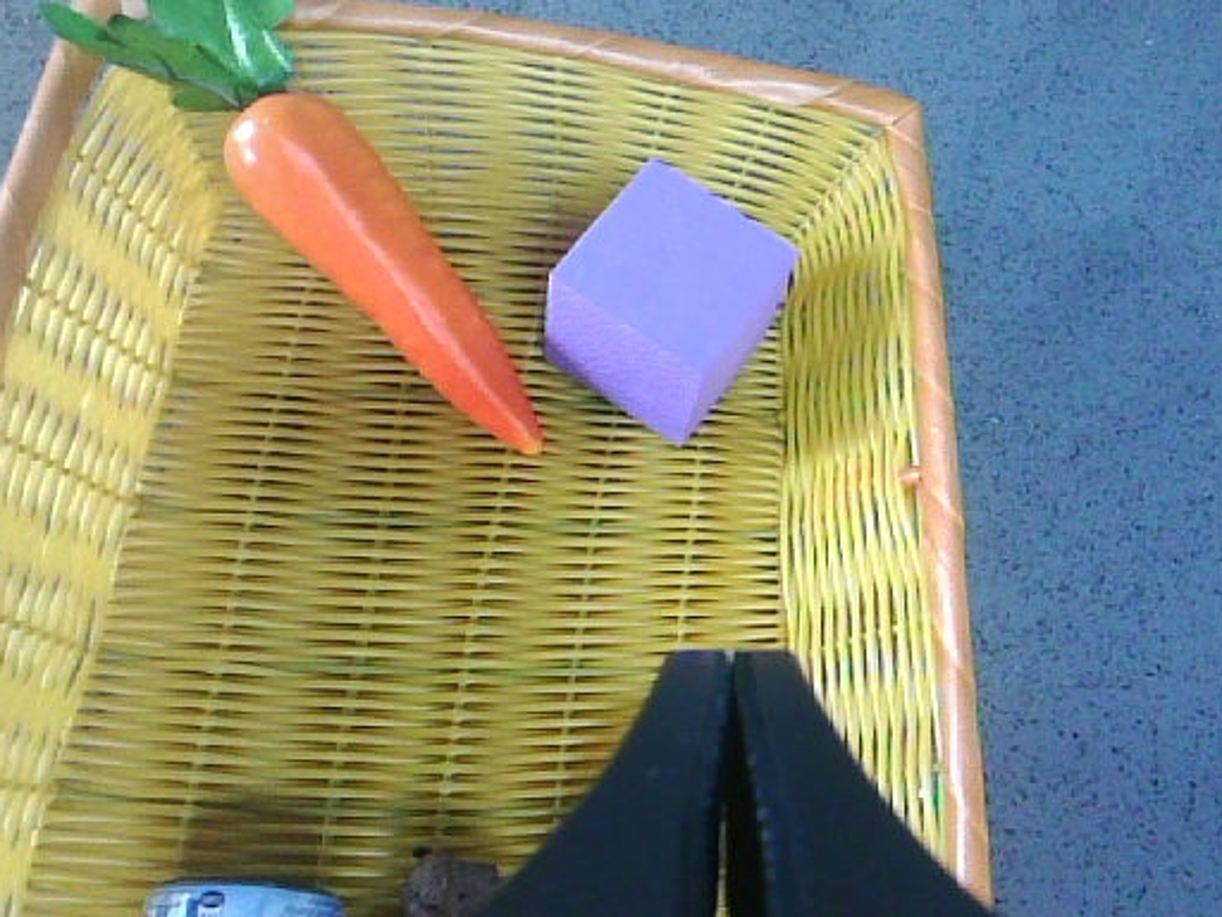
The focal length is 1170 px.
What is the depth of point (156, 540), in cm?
36.7
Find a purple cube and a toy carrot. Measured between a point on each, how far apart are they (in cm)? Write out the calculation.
Purple cube: pixel (667, 292), depth: about 37.2 cm
Toy carrot: pixel (299, 161), depth: about 36.4 cm
Gap across the image: about 11.9 cm
Depth gap = 37.2 - 36.4 = 0.8 cm
Straight-line distance = sqrt(gap across the image^2 + depth gap^2) = sqrt(11.9^2 + 0.8^2) = 11.9 cm
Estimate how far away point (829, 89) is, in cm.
42.7
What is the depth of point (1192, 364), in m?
0.496
